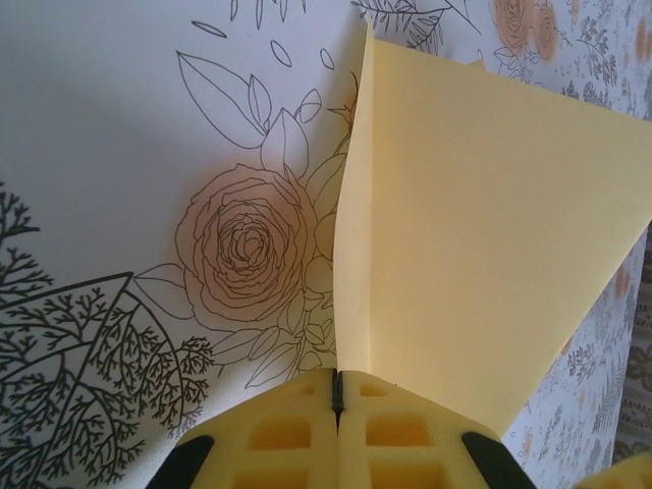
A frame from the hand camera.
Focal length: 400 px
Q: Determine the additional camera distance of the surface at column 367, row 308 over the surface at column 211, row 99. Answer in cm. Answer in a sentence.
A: That's about 2.9 centimeters.
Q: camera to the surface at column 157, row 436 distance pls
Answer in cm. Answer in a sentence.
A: That's 8.7 centimeters.
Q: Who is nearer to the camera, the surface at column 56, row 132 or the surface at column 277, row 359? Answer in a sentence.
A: Pretty sure it's the surface at column 56, row 132.
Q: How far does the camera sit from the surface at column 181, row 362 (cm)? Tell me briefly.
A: Looks like 8.9 centimeters.
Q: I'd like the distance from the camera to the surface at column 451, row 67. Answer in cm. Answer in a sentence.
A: I'd estimate 10.8 centimeters.
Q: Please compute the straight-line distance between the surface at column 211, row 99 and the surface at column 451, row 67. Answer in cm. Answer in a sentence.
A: It's about 6.5 centimeters.
